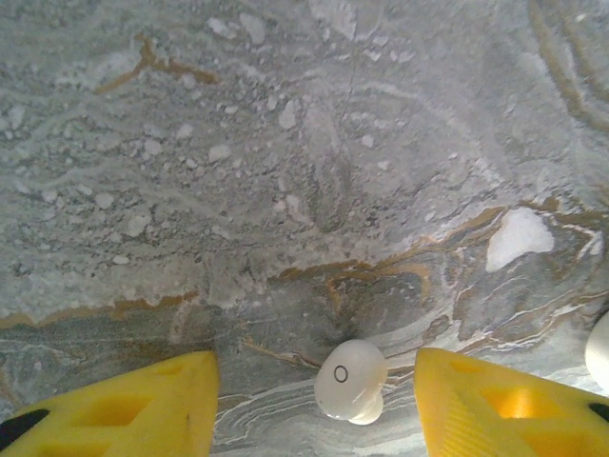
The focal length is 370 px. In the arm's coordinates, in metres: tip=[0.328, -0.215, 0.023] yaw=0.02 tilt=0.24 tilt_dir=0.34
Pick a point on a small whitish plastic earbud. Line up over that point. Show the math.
Small whitish plastic earbud: pixel (352, 376)
Spot straight below the gripper: (307, 348)
Gap right in the picture: about 0.010 m
Gap up in the picture: about -0.003 m
Picture right, in the arm's axes = (cos(yaw), sin(yaw)) = (cos(0.02), sin(0.02)) = (1.000, 0.020)
Picture up, in the arm's axes = (-sin(yaw), cos(yaw)) = (-0.020, 1.000)
Move = gap right * picture right + gap up * picture up = 0.010 * (1.000, 0.020) + (-0.003) * (-0.020, 1.000) = (0.010, -0.003) m
Target = tip + move = (0.328, -0.215) + (0.010, -0.003) = (0.338, -0.218) m
Distance to move = sqrt(0.010^2 + (-0.003)^2) = 0.010 m
Lined up before the move (within 0.02 m)? 0.010 < 0.02, so yes
